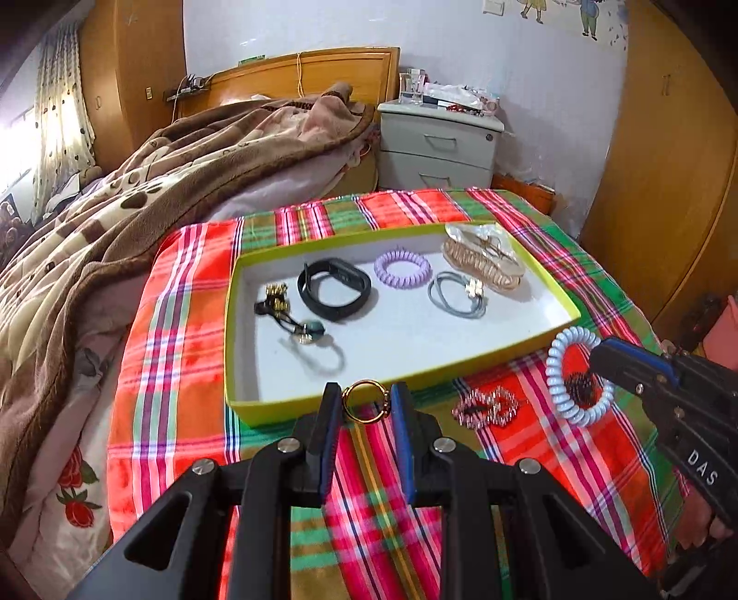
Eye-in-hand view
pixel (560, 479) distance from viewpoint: 14 cm
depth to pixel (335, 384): 12 cm
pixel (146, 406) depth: 17 cm
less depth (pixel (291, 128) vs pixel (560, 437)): pixel (560, 437)
